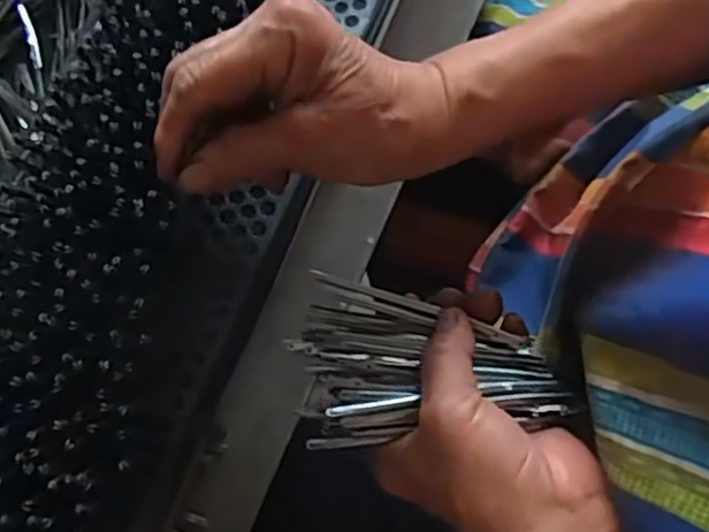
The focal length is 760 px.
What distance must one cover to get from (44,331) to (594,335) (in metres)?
0.232

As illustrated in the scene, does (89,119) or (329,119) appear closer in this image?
(329,119)

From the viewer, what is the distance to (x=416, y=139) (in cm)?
29.7

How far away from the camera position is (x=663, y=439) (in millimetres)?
274

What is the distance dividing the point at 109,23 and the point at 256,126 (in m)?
0.127

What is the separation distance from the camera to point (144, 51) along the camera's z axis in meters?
0.356

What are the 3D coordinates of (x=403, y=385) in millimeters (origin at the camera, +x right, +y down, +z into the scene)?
(21, 52, 334)

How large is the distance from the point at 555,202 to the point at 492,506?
24.1 centimetres

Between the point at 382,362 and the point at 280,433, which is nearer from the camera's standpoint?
the point at 382,362

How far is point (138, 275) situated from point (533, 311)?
246 mm

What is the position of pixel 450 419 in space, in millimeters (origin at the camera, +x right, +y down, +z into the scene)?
(38, 61, 302)

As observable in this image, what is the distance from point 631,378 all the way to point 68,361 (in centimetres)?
23.0

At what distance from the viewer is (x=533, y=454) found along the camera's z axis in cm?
30.0

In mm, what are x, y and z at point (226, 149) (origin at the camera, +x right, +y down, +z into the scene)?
(-50, -45, 291)

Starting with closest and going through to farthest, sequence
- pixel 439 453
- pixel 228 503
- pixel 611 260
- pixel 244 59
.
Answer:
1. pixel 244 59
2. pixel 439 453
3. pixel 611 260
4. pixel 228 503

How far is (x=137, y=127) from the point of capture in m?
0.348

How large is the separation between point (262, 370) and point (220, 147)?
0.616 ft

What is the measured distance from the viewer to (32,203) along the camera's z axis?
33.7cm

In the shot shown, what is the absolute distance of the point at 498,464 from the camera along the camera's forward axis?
0.292 m

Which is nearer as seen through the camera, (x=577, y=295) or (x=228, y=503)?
(x=577, y=295)

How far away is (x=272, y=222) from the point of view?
382 mm

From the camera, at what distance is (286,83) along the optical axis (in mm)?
281

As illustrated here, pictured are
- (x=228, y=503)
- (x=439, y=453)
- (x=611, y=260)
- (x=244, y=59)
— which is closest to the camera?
(x=244, y=59)
